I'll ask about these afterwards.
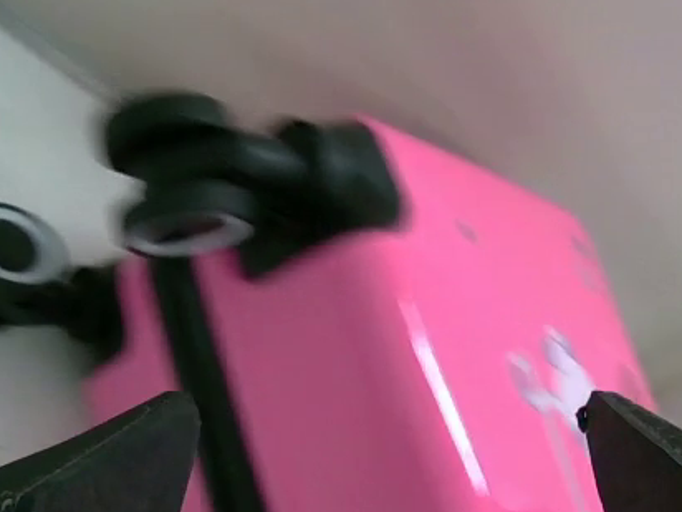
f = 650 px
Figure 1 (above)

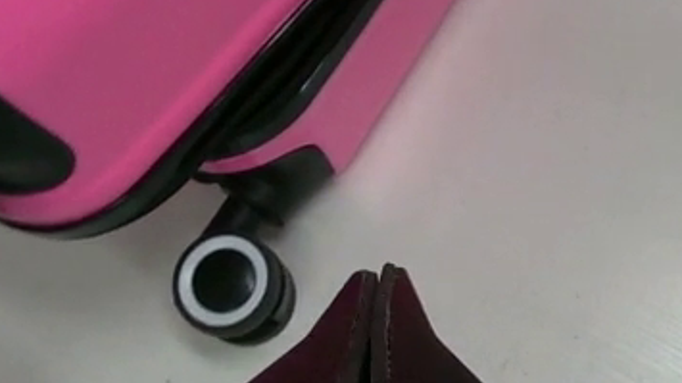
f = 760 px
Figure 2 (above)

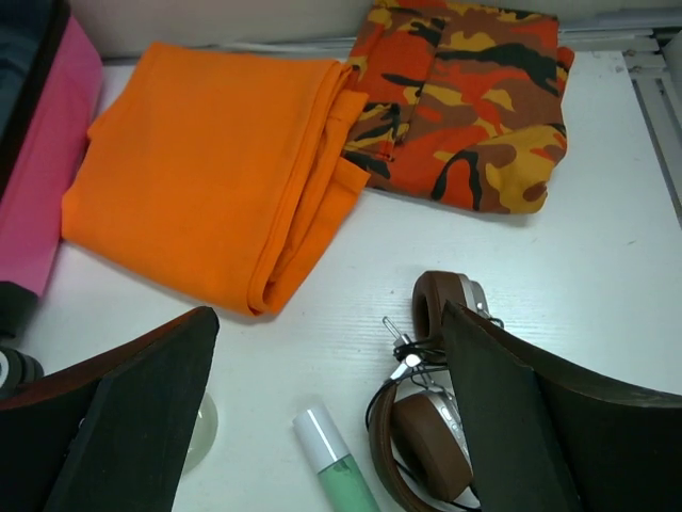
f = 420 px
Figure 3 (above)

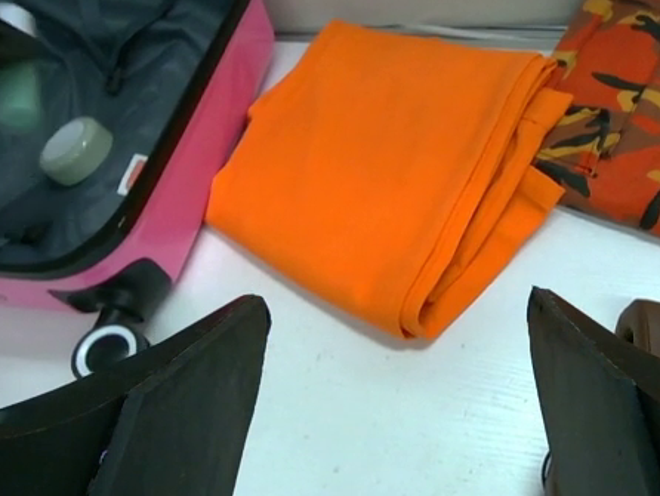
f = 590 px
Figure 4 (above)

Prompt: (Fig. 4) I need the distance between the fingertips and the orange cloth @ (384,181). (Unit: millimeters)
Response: 378 mm

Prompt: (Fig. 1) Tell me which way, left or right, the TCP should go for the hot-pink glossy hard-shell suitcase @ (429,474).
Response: right

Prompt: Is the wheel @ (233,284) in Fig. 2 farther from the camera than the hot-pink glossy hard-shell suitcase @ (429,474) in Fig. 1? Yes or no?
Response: yes

